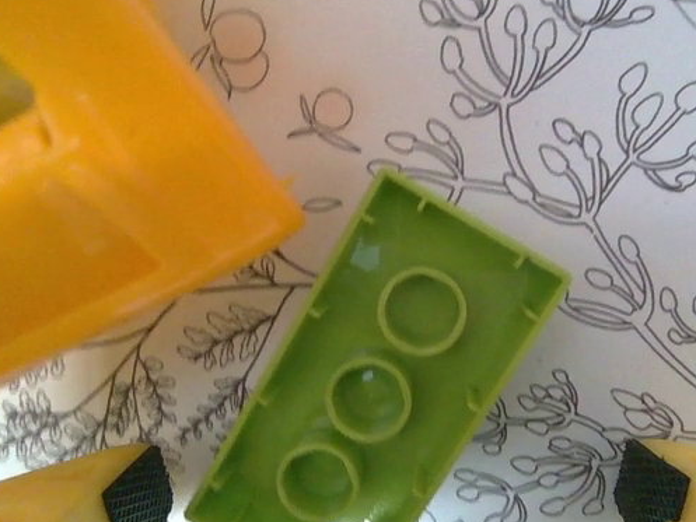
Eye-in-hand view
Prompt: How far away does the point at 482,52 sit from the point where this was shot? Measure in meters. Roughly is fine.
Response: Around 0.09 meters.

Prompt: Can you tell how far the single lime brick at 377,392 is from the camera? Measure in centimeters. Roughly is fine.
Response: Around 9 centimeters.

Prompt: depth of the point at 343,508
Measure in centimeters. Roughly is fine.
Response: Around 9 centimeters.

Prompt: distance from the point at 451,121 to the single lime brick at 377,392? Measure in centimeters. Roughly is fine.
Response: Around 5 centimeters.

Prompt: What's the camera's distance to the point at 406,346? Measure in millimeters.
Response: Around 83 millimeters.

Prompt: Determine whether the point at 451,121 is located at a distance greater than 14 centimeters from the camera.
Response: No.

